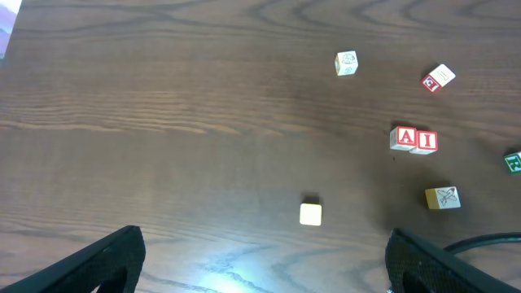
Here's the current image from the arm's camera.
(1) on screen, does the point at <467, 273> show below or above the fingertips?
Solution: below
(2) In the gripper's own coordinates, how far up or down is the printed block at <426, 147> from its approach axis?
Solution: 10.5 cm down
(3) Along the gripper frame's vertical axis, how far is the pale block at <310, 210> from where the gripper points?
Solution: 18.6 cm down
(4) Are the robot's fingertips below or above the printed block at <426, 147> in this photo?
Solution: below
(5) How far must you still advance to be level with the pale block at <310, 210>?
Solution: roughly 24.1 cm
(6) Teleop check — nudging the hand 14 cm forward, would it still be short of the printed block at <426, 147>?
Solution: yes
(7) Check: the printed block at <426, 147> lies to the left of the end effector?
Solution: no
